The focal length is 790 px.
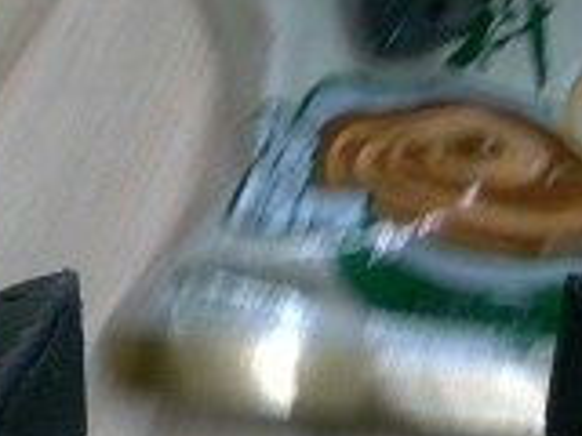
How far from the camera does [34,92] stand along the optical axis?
0.503 feet

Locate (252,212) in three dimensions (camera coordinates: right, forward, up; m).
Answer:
(-0.006, 0.128, 0.001)

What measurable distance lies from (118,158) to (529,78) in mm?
78

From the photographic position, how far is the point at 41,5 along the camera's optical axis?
0.532 feet

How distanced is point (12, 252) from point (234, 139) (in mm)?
47

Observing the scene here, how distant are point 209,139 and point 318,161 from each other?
3.0 centimetres

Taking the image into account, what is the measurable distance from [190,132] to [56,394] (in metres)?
0.083

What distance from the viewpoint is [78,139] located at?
0.150 meters

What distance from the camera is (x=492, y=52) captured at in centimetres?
15.4

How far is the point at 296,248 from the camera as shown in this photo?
0.126 meters

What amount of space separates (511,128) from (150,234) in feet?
0.217

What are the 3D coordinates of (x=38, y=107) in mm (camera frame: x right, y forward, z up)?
(-49, 152, 21)

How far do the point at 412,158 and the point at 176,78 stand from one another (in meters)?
0.053

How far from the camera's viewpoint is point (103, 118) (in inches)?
6.02

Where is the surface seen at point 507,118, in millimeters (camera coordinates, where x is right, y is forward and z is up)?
(37, 141, 17)

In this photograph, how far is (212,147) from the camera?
6.05 inches

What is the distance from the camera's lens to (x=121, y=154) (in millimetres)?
150

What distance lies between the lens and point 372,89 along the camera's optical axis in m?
0.139
